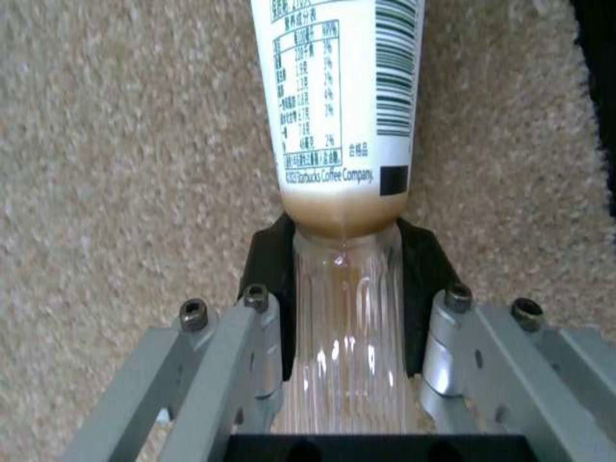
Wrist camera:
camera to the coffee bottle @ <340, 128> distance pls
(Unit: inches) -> 3.6 inches.
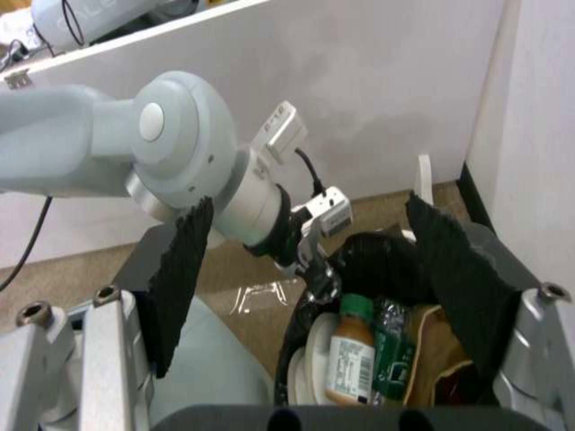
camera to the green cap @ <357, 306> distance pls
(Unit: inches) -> 15.8 inches.
